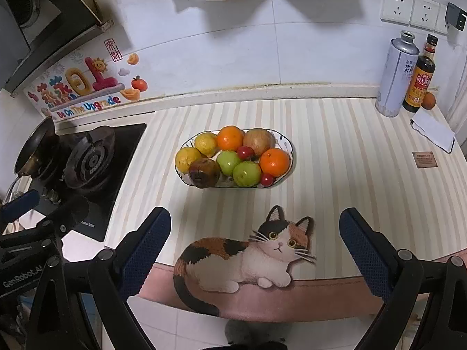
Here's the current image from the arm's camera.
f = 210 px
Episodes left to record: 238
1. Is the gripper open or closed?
Open
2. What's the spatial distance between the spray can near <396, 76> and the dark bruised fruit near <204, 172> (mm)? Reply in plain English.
From the spray can near <396, 76> to the dark bruised fruit near <204, 172> it is 500 mm.
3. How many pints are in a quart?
2 pints
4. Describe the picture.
A kitchen counter with a striped surface shows an oval dish of fruit, a calico cat figure, a can and a bottle, with a black stove on the left.
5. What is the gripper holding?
Nothing
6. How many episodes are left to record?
238 episodes
